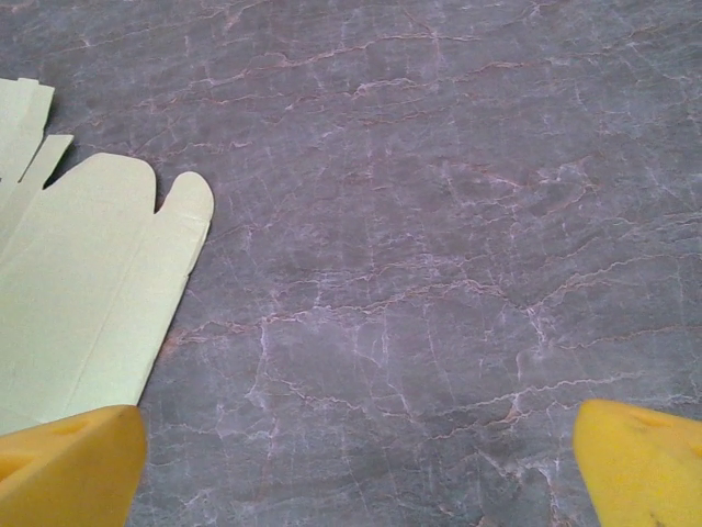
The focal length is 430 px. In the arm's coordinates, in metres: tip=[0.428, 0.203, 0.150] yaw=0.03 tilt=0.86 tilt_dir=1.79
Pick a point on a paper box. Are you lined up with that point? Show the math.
Paper box: at (88, 286)
Going straight down, the gripper lands at: (415, 429)
Offset right in the picture: about -0.209 m
Offset up in the picture: about 0.088 m
Picture right, in the arm's axes = (cos(yaw), sin(yaw)) = (cos(0.03), sin(0.03)) = (1.000, 0.030)
Picture up, in the arm's axes = (-sin(yaw), cos(yaw)) = (-0.030, 1.000)
Move = offset right * picture right + offset up * picture up = -0.209 * (1.000, 0.030) + 0.088 * (-0.030, 1.000) = (-0.212, 0.082) m
Target = tip + move = (0.428, 0.203) + (-0.212, 0.082) = (0.216, 0.285) m
Distance to move = sqrt((-0.212)^2 + 0.082^2) = 0.227 m
Lined up (within 0.02 m)? 0.227 >= 0.02, so no
